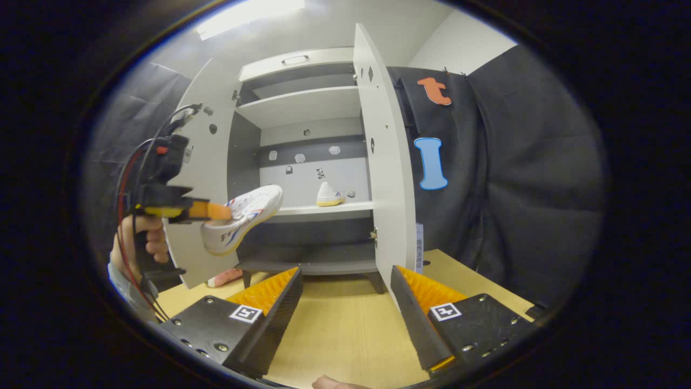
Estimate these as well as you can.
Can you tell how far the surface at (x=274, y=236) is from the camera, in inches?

Approximately 28.2 in.

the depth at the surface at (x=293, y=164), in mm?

Roughly 748 mm from the viewpoint.

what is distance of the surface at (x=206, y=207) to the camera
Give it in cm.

It's 18.5 cm away.

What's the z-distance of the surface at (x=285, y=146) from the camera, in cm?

That's 74.2 cm.

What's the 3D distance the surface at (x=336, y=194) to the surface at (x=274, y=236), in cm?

42.1 cm or so.

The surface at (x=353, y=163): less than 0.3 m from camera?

No.

